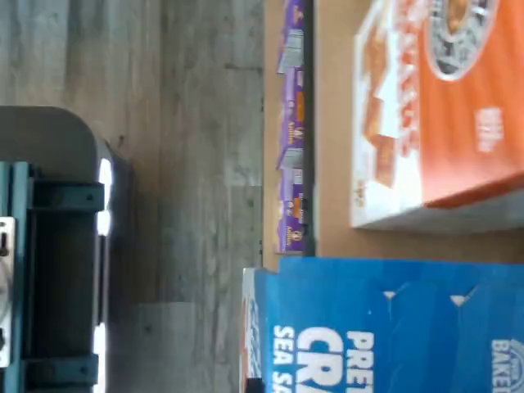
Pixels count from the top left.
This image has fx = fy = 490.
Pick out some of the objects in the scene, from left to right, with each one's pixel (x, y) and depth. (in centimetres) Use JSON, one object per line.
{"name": "small purple box", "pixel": [290, 209], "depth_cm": 80.0}
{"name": "small purple box", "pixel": [291, 55], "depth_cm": 94.1}
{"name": "small purple box", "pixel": [291, 137], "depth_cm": 81.7}
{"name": "orange snack box", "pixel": [438, 120], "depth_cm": 19.5}

